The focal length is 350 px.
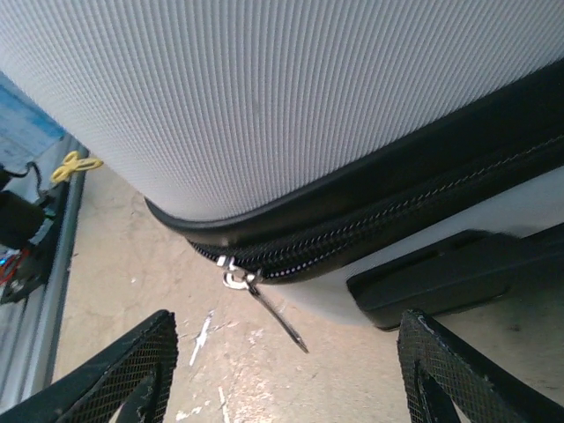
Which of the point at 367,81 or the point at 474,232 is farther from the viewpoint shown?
the point at 474,232

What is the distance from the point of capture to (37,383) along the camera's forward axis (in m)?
0.30

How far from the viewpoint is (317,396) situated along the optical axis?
17.6 cm

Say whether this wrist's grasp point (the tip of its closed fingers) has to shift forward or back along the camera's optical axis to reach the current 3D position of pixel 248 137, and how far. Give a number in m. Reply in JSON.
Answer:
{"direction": "back", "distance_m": 0.019}

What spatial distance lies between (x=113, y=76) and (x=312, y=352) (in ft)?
0.56

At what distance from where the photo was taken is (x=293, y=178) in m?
0.09

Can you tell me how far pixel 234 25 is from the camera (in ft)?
0.20

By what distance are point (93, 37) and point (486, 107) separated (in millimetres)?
81

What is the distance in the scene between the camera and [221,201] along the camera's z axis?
0.09 meters

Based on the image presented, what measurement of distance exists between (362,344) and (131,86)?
0.16 m

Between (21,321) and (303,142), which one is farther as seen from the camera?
(21,321)

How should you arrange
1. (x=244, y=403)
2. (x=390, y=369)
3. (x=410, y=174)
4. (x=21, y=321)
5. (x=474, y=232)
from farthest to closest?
(x=21, y=321), (x=244, y=403), (x=390, y=369), (x=474, y=232), (x=410, y=174)

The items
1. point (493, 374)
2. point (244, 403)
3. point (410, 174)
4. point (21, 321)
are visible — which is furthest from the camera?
point (21, 321)

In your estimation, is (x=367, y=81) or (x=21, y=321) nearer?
(x=367, y=81)

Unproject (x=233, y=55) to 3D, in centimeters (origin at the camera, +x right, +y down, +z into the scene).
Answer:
(-0.9, -2.9, 6.5)

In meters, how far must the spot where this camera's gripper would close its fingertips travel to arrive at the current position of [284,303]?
0.12

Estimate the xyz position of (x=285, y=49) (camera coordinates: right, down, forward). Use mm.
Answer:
(1, -30, 66)

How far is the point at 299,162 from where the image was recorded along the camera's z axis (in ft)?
0.27

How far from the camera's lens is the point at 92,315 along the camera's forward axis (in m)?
0.31

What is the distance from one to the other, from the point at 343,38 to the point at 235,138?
0.03 m

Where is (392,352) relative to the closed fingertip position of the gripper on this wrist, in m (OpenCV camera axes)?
(0.053, 0.038, 0.074)

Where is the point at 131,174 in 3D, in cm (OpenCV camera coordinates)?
(-3.9, -0.9, 9.0)

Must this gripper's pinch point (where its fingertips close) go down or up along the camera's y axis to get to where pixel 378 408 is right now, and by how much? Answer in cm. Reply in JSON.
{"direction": "down", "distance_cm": 6.0}

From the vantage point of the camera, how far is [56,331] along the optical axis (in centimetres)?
32.4

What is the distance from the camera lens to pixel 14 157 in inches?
27.46

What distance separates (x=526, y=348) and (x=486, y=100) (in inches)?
4.84

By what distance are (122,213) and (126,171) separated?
329mm
